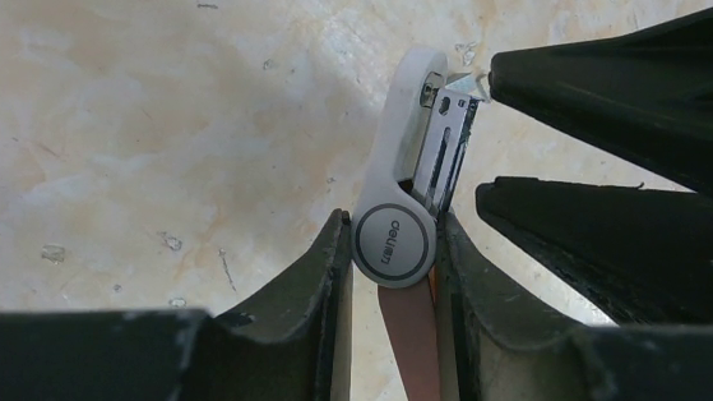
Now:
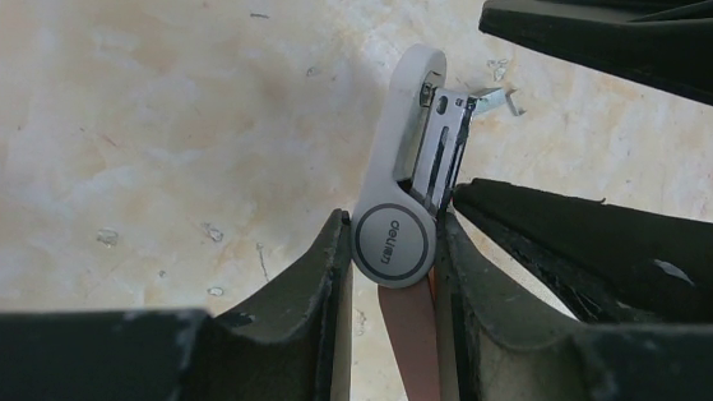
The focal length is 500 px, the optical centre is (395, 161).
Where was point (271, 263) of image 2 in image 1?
[235, 269]
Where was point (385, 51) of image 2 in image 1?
[347, 39]
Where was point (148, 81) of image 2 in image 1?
[87, 82]
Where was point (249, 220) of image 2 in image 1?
[209, 225]
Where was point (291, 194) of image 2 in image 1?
[253, 196]
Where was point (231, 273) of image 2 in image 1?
[193, 283]
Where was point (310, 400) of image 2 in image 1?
on the gripper
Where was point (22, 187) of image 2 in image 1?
out of view
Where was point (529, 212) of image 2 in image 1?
moved
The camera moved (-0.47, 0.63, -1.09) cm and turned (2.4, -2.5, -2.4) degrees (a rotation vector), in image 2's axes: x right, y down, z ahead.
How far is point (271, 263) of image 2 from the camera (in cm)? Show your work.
Same point in image 1: (235, 269)
Lens distortion: small
Without the rotation = (235, 269) rotated by (-2.4, 2.5, 2.4) degrees = (253, 283)
Disparity in y = 283 - 263 = 20 px
Pixels from centre = 283 - 161 = 122 px
Depth = (focal length * move down - pixels from centre * move ahead) / disparity = (500 * 0.63 - 122 * (-1.09)) / 20 = (315 - (-132.98)) / 20 = 447.98 / 20 = 22.4 cm
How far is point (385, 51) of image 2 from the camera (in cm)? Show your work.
Same point in image 1: (347, 39)
Lens distortion: small
Without the rotation = (347, 39) rotated by (-2.4, 2.5, 2.4) degrees = (374, 60)
Disparity in x = 374 - 385 = -11 px
Pixels from centre = 374 - 395 = -21 px
Depth = (focal length * move right - pixels from centre * move ahead) / disparity = (500 * (-0.47) - (-21) * (-1.09)) / (-11) = (-235 - 22.89) / (-11) = -257.89 / (-11) = 23.4 cm
